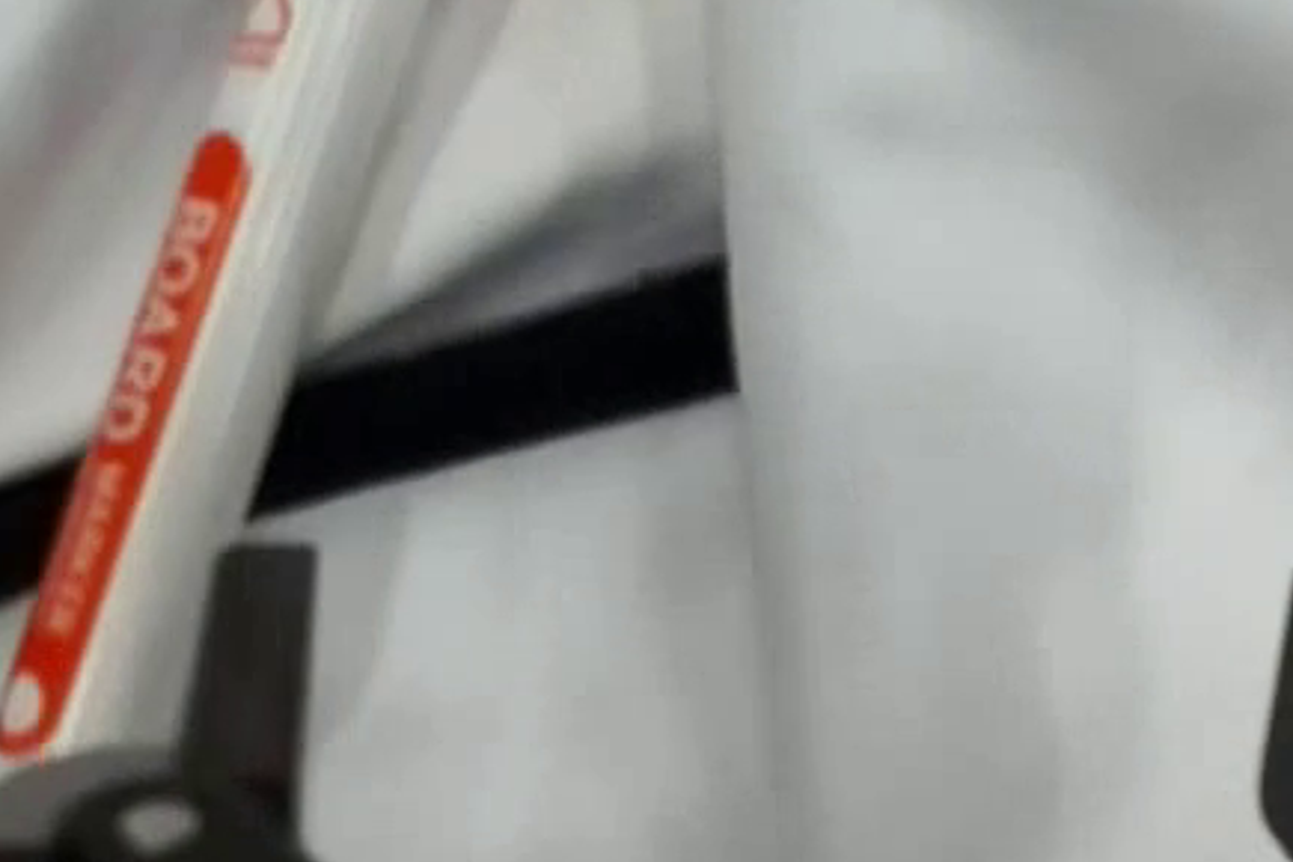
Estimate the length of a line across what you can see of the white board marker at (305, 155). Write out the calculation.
Actual span ≈ 1.7 cm
Edges: (208, 121), (379, 182)
Span in pixels = √((379 − 208)² + (182 − 121)²) = 182 px
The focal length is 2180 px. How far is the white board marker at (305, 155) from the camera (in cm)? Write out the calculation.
Depth = focal length × actual span / span in pixels = 2180 × 1.7 / 182 = 20.4 cm
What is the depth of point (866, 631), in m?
0.198
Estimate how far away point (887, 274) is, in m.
0.195
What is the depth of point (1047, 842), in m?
0.199
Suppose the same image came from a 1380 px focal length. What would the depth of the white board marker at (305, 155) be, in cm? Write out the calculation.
Depth = focal length × actual span / span in pixels = 1380 × 1.7 / 182 = 12.9 cm
